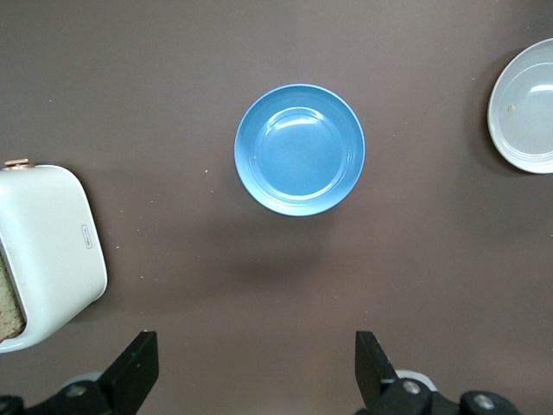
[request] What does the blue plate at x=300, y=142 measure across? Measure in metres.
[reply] 0.196 metres
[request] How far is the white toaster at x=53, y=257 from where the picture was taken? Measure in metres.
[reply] 0.432 metres
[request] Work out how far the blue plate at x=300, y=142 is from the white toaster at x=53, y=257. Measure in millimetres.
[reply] 378 millimetres
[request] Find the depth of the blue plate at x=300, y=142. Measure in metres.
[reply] 0.522 metres
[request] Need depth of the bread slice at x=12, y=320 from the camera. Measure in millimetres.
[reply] 397 millimetres
